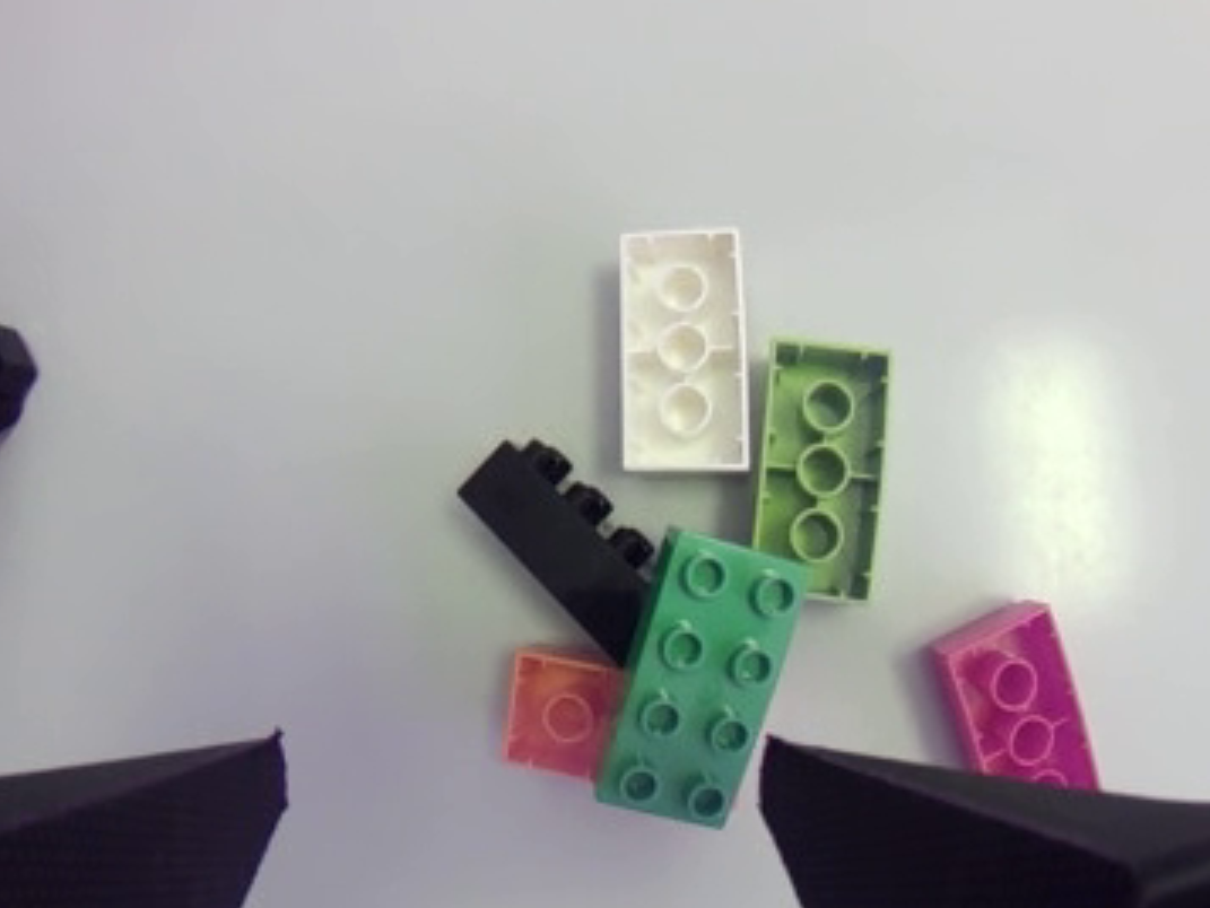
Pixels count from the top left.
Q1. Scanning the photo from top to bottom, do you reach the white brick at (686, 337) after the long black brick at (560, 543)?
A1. No

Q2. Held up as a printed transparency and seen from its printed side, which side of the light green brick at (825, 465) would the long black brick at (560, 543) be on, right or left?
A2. Left

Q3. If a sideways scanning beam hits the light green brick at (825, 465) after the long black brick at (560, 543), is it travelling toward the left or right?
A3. Right

